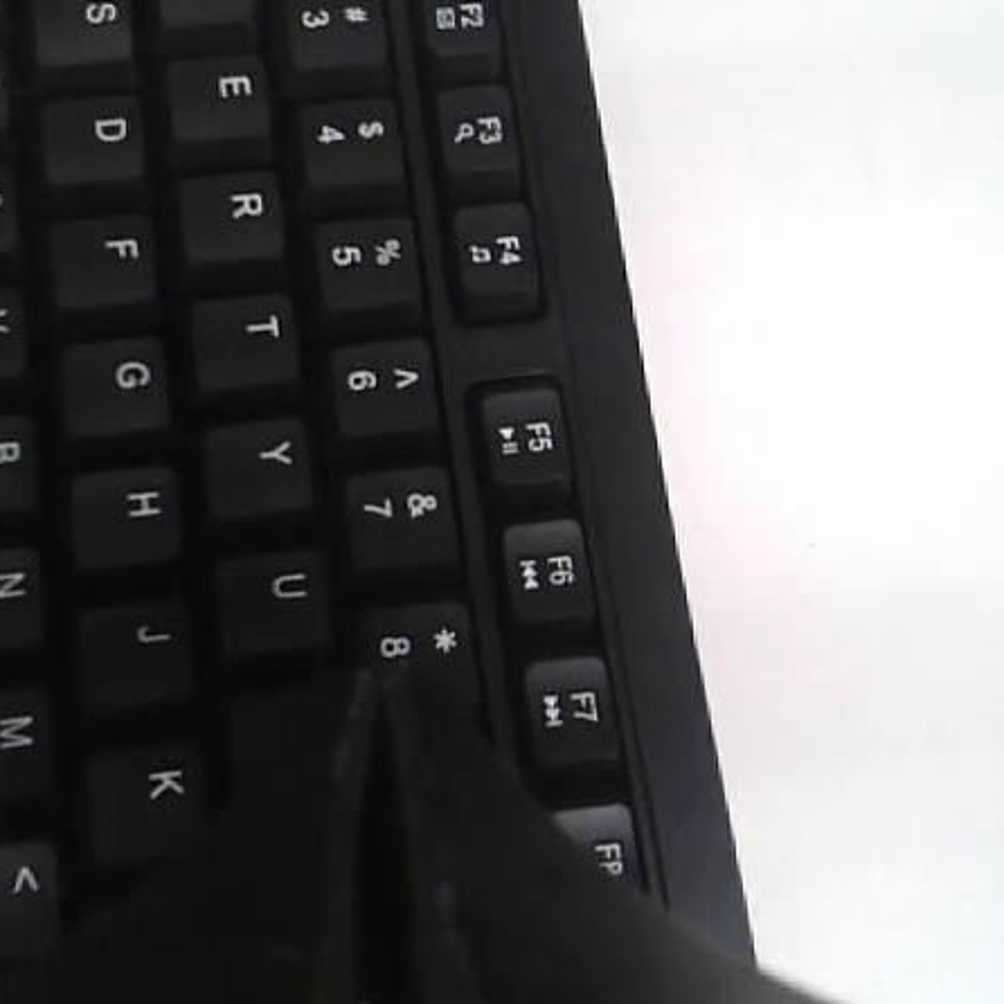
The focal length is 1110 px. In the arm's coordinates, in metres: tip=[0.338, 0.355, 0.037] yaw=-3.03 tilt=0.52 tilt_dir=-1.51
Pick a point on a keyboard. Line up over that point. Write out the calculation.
Keyboard: at (136, 365)
Where the gripper would land: (364, 783)
Error right in the image ≈ -0.033 m
Error up in the image ≈ 0.056 m
Image right, in the arm's axes = (cos(yaw), sin(yaw)) = (cos(-3.03), sin(-3.03)) = (-0.994, -0.111)
Image up, in the arm's axes = (-sin(yaw), cos(yaw)) = (0.111, -0.994)
Move = error right · image right + error up · image up = -0.033 · (-0.994, -0.111) + 0.056 · (0.111, -0.994) = (0.039, -0.052) m
New position = tip + move = (0.338, 0.355) + (0.039, -0.052) = (0.377, 0.303) m
Distance to move = √(0.039² + (-0.052)²) = 0.065 m
Lined up before the move (within 0.02 m)? 0.065 ≥ 0.02, so no
